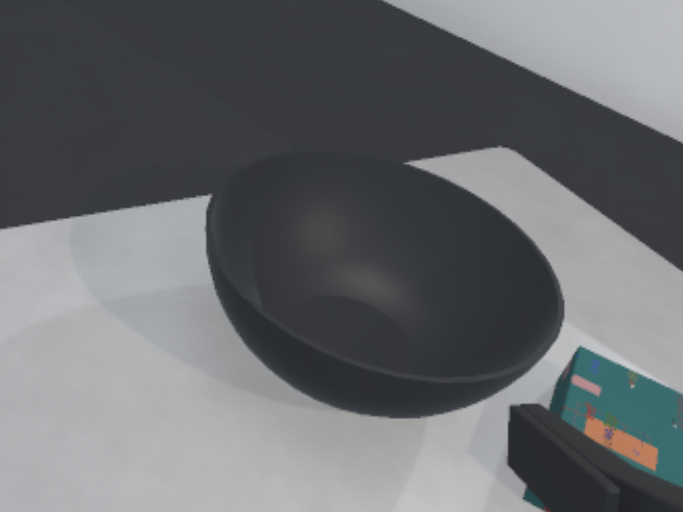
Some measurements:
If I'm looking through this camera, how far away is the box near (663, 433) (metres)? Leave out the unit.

0.421

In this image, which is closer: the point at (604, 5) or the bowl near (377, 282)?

bowl near (377, 282)

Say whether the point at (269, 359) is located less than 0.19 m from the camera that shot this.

no

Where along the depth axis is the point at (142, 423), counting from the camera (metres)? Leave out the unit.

0.368

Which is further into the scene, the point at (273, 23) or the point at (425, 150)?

point at (273, 23)

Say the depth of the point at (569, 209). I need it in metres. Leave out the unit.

0.662

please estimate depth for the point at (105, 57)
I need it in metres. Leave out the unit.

0.670

